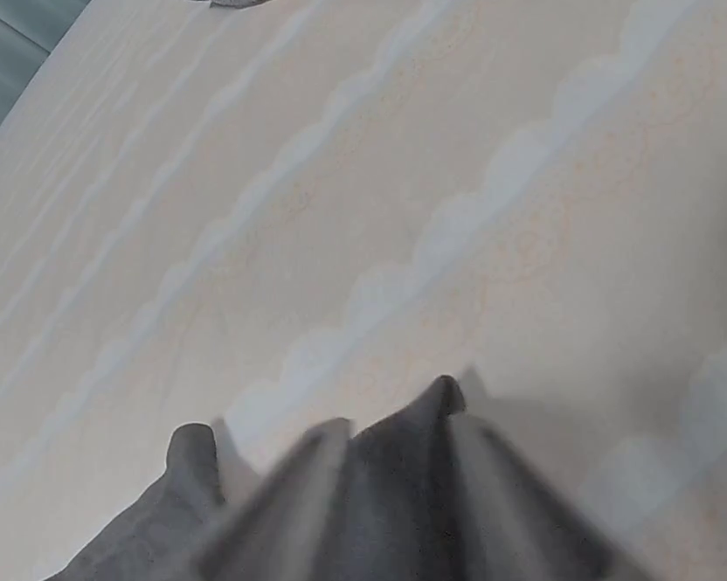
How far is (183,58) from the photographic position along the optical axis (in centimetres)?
28.2

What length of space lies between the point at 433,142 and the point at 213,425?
123 millimetres

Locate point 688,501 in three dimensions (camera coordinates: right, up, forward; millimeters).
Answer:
(62, -45, 75)

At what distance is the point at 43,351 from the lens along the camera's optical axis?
0.900ft

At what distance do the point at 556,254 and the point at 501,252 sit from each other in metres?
0.014

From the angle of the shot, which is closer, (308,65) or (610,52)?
(610,52)

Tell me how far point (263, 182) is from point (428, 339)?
0.101 m

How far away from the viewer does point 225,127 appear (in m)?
0.213

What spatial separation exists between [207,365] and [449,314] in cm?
9.8

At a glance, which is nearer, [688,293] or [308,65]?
[688,293]

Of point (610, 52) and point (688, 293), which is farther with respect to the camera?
point (610, 52)

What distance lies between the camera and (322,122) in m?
0.169

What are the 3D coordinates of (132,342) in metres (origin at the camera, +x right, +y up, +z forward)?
(-0.109, -0.028, 0.206)

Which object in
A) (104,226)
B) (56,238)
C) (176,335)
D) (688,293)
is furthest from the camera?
(56,238)

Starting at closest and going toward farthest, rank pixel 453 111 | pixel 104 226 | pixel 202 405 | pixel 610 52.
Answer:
pixel 610 52
pixel 453 111
pixel 202 405
pixel 104 226

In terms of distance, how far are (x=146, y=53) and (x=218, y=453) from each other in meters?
0.353

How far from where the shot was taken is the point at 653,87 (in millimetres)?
96

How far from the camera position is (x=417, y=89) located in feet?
0.475

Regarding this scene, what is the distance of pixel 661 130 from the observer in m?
0.093

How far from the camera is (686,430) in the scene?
0.079 metres

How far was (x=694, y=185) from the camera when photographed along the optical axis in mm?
87

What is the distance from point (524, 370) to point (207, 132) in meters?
0.197

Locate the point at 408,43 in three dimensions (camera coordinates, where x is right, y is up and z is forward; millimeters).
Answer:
(17, 93, 154)
